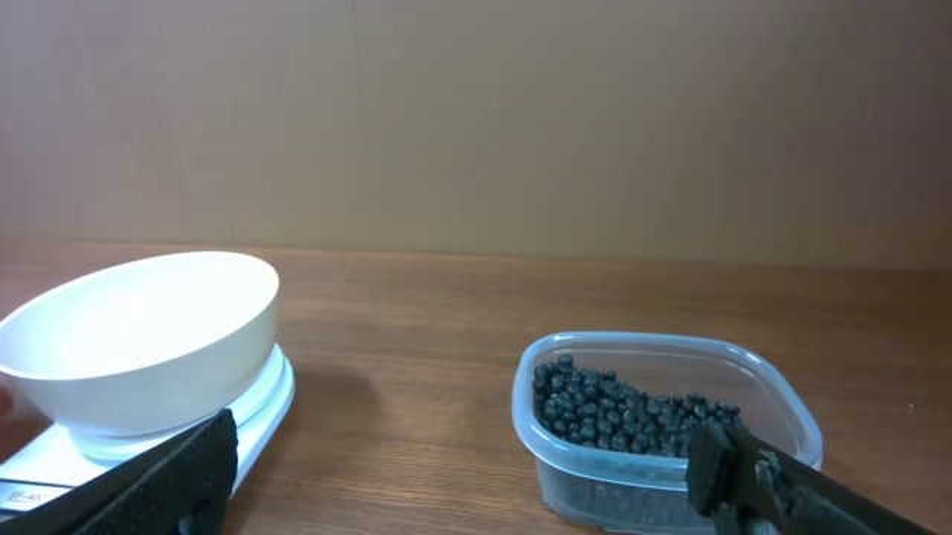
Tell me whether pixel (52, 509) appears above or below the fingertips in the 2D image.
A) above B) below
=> B)
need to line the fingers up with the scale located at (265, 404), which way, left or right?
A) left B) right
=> A)
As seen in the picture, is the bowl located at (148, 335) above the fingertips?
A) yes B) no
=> A)
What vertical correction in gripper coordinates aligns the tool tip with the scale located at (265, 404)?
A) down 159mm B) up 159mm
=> A)
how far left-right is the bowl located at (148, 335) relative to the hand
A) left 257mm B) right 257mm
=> A)
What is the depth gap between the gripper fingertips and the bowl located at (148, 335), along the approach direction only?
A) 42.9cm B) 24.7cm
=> B)
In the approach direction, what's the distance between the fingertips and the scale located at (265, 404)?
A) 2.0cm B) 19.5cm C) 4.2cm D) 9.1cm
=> B)
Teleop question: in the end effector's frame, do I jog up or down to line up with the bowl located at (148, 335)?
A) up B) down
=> B)
